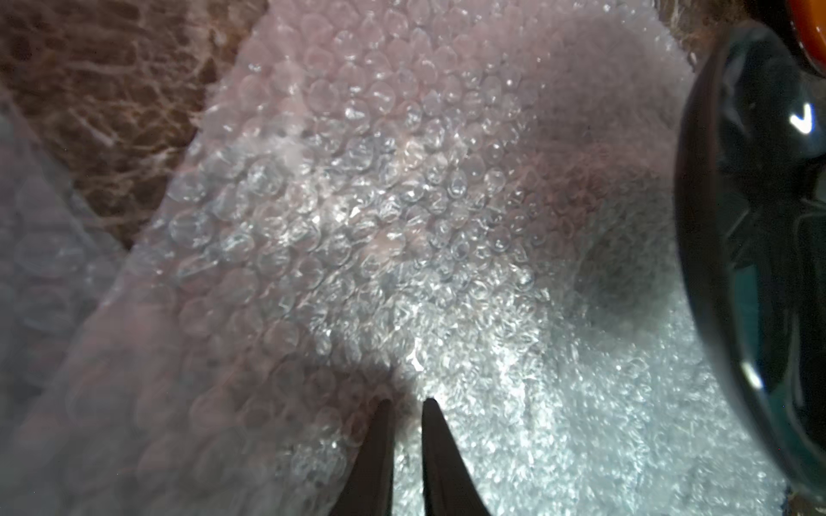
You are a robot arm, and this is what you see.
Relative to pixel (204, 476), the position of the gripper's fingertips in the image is higher.
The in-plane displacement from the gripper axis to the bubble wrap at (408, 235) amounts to 1 mm to the right and 46 mm up.
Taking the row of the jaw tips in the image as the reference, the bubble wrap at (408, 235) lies above it.
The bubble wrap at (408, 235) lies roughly 56 mm from the fingertips.
